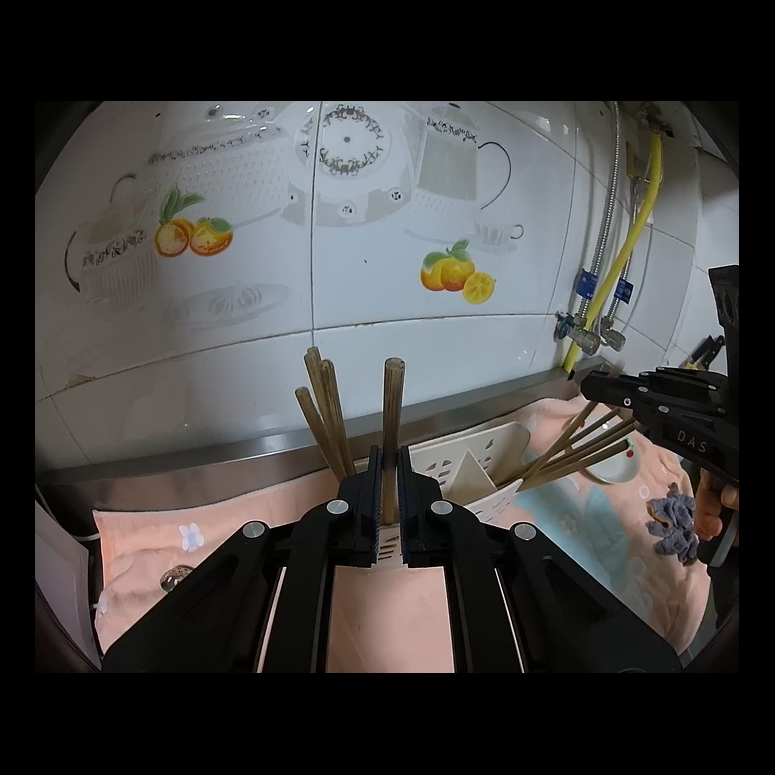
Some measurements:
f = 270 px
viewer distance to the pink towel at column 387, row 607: 216 mm
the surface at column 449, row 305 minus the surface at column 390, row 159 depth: 108 mm
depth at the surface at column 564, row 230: 267 mm
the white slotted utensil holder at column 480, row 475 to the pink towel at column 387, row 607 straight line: 176 mm
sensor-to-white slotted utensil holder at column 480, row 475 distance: 252 mm
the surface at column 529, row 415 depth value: 416 mm
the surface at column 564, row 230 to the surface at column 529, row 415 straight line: 302 mm
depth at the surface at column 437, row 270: 238 mm
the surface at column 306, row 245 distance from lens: 180 mm
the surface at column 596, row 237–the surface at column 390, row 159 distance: 373 mm
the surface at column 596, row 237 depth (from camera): 298 mm
